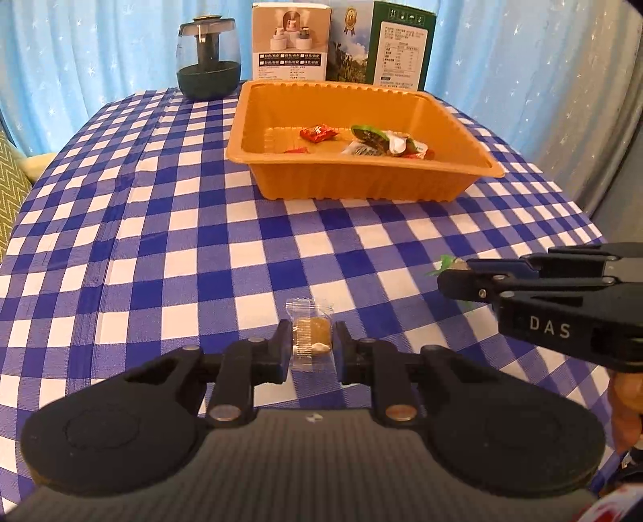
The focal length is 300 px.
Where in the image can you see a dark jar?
(208, 60)

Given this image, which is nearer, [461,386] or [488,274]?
[461,386]

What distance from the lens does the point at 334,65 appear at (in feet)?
1.65

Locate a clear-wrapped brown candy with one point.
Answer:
[310,336]

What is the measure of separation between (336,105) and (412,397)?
396mm

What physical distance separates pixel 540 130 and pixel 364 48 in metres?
0.88

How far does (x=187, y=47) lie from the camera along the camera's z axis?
1.366 feet

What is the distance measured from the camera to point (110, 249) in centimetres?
23.0

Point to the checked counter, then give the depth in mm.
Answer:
[160,249], 235 mm

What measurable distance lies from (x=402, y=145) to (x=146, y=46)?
2.673ft

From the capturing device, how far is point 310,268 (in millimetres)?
236

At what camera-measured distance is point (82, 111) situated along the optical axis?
71.7 cm

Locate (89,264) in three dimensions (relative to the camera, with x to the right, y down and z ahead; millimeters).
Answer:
(-201, 10, 215)

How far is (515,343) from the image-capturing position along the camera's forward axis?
19.5cm

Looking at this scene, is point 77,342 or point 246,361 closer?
point 246,361

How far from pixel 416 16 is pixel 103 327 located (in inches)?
22.63

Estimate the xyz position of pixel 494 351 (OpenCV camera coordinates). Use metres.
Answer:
(0.140, 0.075, 0.191)

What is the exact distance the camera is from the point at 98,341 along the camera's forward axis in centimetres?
17.1

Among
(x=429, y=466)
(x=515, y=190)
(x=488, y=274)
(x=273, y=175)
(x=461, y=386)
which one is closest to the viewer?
(x=429, y=466)

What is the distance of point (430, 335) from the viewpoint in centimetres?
20.0
